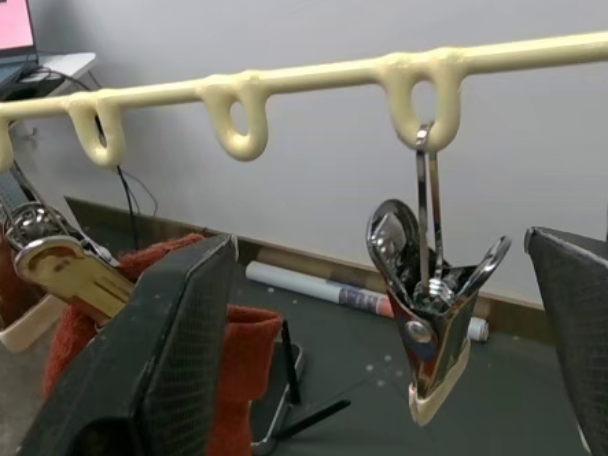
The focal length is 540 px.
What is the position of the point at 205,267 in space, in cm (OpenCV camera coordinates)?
(-1.6, 0.6, 8.8)

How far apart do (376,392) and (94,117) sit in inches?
37.05

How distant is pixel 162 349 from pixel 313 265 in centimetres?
117.1

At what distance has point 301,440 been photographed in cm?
95.8

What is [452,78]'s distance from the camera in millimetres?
117

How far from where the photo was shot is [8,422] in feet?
0.599

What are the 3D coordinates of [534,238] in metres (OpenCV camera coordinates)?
(0.047, 0.002, 0.107)

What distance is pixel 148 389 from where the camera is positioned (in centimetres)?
6.5

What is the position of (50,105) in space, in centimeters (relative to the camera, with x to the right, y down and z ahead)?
(-7.0, -3.4, 14.9)

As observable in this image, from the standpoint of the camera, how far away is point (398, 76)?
0.118 m

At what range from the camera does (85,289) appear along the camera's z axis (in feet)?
0.499

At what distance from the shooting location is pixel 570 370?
9.0 centimetres

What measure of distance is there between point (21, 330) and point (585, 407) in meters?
0.154

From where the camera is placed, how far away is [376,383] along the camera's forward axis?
1.022 meters

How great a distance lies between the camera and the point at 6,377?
180 millimetres

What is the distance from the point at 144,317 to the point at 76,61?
3.564 ft
